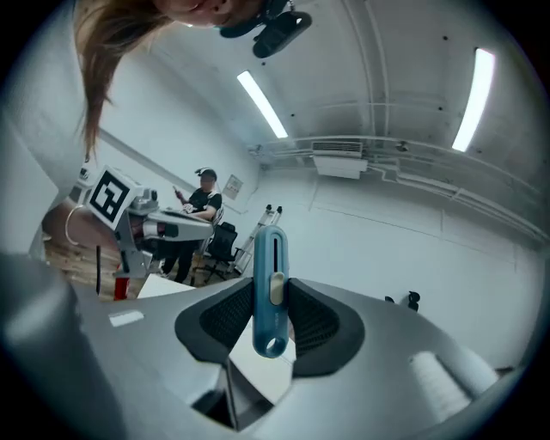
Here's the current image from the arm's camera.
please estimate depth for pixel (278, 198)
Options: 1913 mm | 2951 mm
2951 mm
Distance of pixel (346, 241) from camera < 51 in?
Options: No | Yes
No
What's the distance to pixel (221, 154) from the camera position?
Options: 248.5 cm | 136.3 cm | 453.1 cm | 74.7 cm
248.5 cm
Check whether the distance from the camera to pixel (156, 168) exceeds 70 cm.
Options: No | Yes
Yes
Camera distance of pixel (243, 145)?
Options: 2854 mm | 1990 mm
2854 mm
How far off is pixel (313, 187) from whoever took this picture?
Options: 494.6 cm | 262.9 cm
262.9 cm
